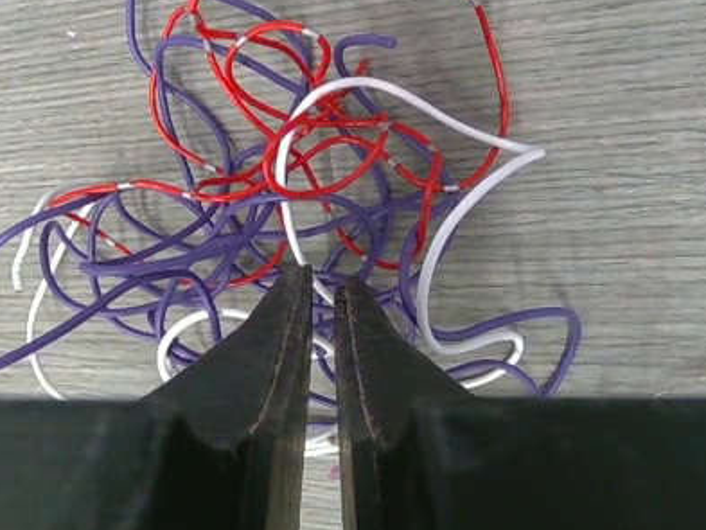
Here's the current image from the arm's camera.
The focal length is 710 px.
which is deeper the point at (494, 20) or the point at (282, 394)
point at (494, 20)
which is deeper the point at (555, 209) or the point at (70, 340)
point at (70, 340)
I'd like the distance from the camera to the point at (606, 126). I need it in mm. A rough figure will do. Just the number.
147
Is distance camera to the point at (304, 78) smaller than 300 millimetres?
Yes.
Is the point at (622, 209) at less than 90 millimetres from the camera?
No.
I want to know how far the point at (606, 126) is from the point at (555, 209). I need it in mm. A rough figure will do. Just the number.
21
